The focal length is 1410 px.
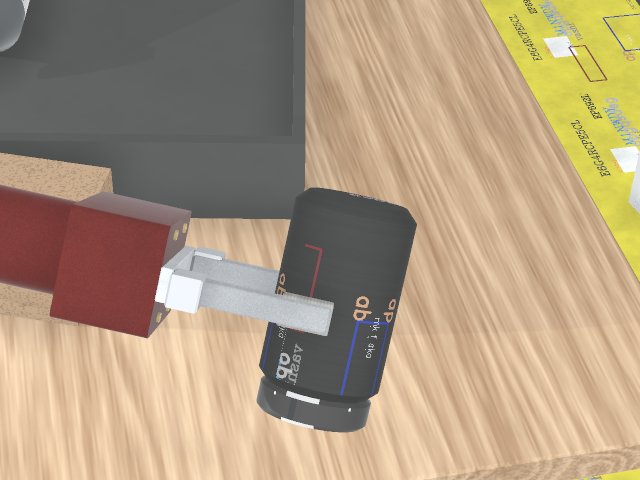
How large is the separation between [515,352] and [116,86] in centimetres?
44.9

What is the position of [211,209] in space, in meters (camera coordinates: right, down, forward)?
(-0.085, -0.024, 1.109)

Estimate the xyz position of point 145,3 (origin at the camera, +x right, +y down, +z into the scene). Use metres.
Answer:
(-0.166, -0.226, 1.344)

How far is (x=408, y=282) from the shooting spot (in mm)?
1064

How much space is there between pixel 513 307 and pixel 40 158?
369 mm

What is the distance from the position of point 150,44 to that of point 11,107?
0.492 ft

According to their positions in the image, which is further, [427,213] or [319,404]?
[427,213]

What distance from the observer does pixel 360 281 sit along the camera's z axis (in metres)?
0.68

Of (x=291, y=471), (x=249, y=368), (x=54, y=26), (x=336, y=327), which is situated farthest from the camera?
(x=54, y=26)

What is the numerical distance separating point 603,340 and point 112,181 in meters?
0.39

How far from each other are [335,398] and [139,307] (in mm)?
106

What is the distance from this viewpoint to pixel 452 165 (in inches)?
46.16

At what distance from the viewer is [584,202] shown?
114.0 centimetres

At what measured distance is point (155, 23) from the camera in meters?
1.32

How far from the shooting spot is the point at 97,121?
1202 mm

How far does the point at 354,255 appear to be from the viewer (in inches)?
26.68

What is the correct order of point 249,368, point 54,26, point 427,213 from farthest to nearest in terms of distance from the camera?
point 54,26
point 427,213
point 249,368

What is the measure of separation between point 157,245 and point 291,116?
56.0cm

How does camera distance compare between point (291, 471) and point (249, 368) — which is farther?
point (249, 368)

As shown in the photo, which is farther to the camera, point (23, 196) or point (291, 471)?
point (291, 471)

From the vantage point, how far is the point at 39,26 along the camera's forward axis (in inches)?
51.60

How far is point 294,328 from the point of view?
67.2cm

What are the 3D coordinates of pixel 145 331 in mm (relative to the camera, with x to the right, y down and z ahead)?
(-83, 44, 672)
